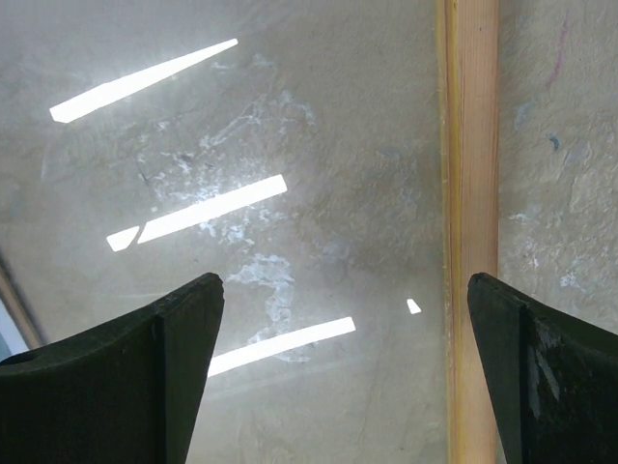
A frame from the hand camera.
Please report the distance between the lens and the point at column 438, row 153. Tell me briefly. The camera is 17.3 cm from the point at column 438, row 153.
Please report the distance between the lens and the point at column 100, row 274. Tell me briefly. The camera is 22.9 cm from the point at column 100, row 274.
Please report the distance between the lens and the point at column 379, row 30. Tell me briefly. The camera is 16.6 cm from the point at column 379, row 30.
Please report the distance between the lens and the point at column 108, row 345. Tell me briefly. The camera is 8.7 cm from the point at column 108, row 345.
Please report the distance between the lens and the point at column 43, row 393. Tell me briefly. The camera is 6.6 cm from the point at column 43, row 393.
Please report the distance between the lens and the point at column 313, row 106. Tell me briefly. The camera is 18.0 cm from the point at column 313, row 106.
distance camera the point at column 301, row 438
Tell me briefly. Roughly 22.9 cm.
